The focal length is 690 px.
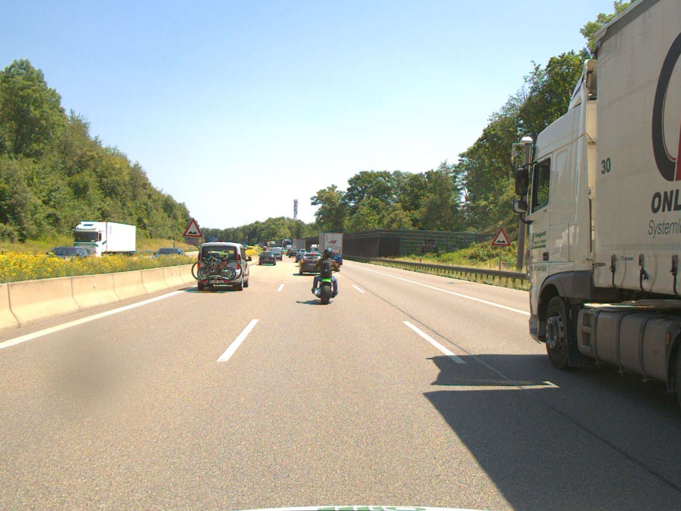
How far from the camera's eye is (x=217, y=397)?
24.3 ft

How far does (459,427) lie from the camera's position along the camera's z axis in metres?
6.21

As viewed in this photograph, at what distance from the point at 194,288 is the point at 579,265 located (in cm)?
2212

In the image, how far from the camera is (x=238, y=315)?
16.8 metres

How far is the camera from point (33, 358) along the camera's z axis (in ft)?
31.8

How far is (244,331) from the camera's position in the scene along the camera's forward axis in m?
13.3

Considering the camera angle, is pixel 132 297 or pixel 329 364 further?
pixel 132 297

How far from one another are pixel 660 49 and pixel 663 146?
2.92 ft

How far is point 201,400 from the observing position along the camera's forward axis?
23.6ft

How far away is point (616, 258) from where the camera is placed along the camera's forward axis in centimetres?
784

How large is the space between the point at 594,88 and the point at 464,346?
4.80m

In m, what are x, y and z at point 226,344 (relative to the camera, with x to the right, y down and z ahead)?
(-1.90, 1.42, 11.46)

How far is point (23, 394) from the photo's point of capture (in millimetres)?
7424

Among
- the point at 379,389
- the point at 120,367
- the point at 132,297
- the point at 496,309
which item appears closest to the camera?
the point at 379,389

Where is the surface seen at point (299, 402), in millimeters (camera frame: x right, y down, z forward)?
(-424, 1459, 7169)

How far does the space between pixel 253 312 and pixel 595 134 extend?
36.3 feet

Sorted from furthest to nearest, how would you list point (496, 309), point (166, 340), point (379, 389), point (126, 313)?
point (496, 309) → point (126, 313) → point (166, 340) → point (379, 389)

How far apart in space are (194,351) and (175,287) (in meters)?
18.6

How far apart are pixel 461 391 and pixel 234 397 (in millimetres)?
2574

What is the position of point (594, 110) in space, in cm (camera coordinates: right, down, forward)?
(314, -171, 851)

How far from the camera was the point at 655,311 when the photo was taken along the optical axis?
7479 millimetres

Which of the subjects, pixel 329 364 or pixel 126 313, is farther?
pixel 126 313

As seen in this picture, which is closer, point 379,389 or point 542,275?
point 379,389
